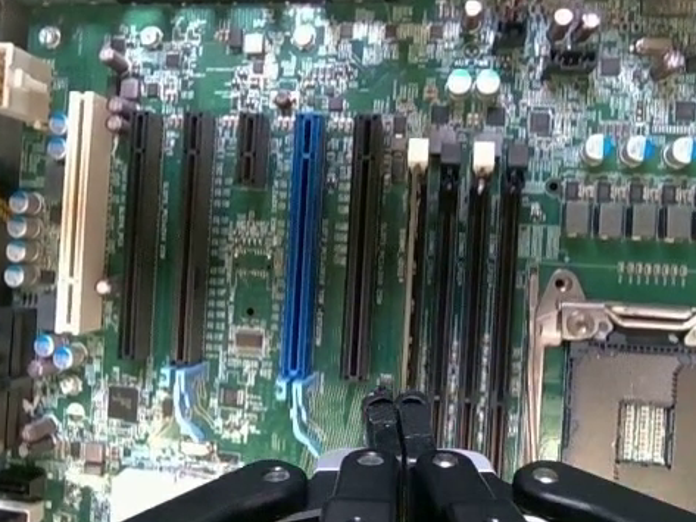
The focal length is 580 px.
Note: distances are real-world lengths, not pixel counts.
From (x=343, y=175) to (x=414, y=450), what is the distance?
10.6 cm

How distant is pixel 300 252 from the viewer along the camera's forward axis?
19.9cm

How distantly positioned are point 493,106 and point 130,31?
0.449ft

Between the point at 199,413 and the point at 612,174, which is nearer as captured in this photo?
the point at 612,174

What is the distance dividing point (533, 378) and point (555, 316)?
2.2cm

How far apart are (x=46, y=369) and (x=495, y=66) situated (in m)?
0.19

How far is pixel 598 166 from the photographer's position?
19.1 centimetres

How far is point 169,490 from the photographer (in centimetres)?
20.6

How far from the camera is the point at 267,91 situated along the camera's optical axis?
20.8cm

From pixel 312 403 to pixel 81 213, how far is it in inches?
4.16

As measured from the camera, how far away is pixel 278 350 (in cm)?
20.7

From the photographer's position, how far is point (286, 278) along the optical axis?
0.20 meters

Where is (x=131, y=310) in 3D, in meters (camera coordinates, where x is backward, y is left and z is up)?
(-0.206, 0.077, -0.018)

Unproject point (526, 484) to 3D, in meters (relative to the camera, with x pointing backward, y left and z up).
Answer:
(-0.101, -0.031, -0.039)

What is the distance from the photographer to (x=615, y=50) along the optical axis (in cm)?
19.0

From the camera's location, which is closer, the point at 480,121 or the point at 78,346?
the point at 480,121

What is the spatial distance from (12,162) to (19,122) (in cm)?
1.6

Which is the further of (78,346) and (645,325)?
(78,346)

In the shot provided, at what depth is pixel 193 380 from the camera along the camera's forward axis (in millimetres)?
206

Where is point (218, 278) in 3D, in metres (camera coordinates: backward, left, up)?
(-0.210, 0.047, -0.006)

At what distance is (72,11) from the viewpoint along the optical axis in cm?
21.8
